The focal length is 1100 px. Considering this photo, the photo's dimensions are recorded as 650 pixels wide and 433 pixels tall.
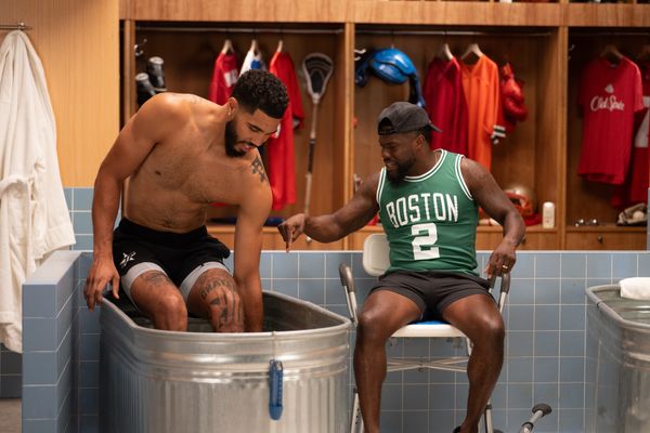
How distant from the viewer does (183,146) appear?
358 cm

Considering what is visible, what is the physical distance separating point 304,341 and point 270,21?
3512 mm

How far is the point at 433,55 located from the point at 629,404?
12.3 feet

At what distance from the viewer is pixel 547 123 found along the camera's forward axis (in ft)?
21.7

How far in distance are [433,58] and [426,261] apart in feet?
9.75

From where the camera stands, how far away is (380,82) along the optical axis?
6.90 metres

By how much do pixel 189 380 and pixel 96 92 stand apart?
2.02m

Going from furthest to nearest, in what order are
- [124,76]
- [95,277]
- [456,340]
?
[124,76] > [456,340] > [95,277]

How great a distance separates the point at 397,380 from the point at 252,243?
979mm

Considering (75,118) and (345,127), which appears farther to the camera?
(345,127)

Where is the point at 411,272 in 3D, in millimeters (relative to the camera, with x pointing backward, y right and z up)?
(-4004, 315, -204)

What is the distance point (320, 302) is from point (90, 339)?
89 cm

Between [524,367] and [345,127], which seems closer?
[524,367]

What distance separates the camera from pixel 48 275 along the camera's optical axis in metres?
3.43

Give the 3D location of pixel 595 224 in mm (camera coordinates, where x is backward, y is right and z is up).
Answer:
(-6676, 1647, -50)

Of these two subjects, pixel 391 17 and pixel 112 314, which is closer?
pixel 112 314

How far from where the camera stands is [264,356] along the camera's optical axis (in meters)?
2.98

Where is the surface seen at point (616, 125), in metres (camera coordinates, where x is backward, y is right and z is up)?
(-6.64, 1.77, 0.55)

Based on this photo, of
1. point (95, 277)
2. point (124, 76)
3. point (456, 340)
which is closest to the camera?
point (95, 277)

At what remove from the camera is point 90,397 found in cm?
421

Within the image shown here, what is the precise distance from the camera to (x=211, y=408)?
9.82 feet

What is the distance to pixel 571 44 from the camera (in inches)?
274

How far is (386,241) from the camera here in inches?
165
